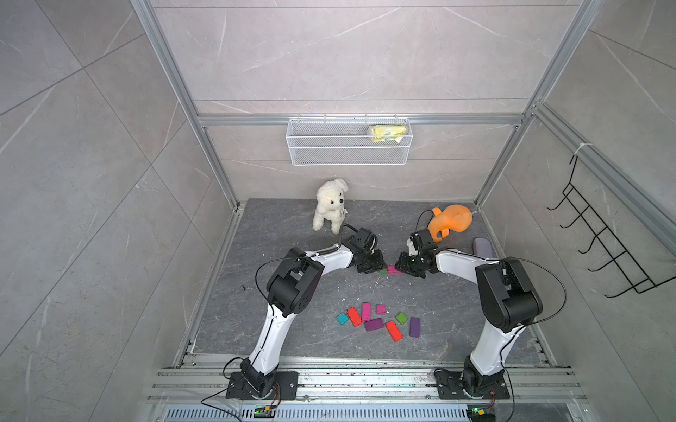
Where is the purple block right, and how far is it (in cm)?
(414, 324), 87.0 cm
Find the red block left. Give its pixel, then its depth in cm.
(356, 319), 87.1 cm
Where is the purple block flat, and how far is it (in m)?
(376, 323), 0.871 m
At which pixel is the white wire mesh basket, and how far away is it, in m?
(366, 141), 0.910 m
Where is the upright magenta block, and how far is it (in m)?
(365, 307), 0.888 m
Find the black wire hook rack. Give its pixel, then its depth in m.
(577, 204), 0.763 m
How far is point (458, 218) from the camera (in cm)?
107.8
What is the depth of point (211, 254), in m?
1.09
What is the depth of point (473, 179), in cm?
117.3
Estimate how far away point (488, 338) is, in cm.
58.3
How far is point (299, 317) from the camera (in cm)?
88.3
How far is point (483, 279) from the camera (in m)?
0.52
